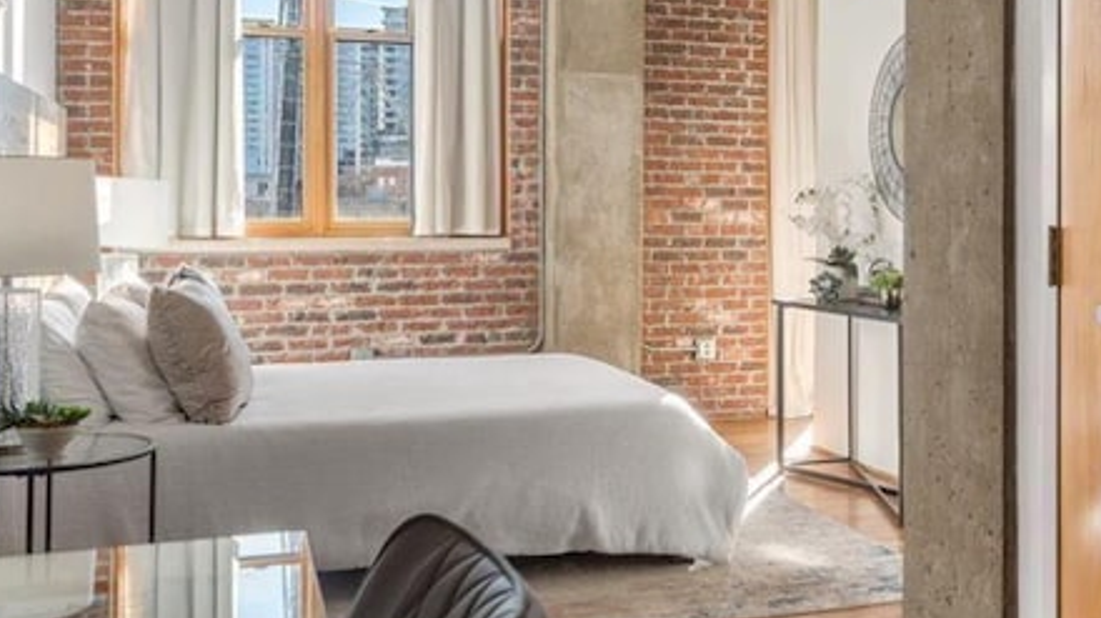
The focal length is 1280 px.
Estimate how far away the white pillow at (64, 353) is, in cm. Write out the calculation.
Edges: (50, 292), (89, 423)
Physical size ≈ 39.6 cm
Size in pixels = √((89 − 50)² + (423 − 292)²) = 137 px
Depth = focal length × physical size / size in pixels = 1280 × 39.6 / 137 = 370.0 cm
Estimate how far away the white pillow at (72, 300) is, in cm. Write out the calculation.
Edges: (51, 282), (87, 306)
Physical size ≈ 15.2 cm
Size in pixels = √((87 − 51)² + (306 − 282)²) = 43 px
Depth = focal length × physical size / size in pixels = 1280 × 15.2 / 43 = 452.5 cm
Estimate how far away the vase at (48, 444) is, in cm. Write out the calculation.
Edges: (17, 434), (79, 430)
Physical size ≈ 14.2 cm
Size in pixels = √((79 − 17)² + (434 − 430)²) = 62 px
Depth = focal length × physical size / size in pixels = 1280 × 14.2 / 62 = 293.2 cm
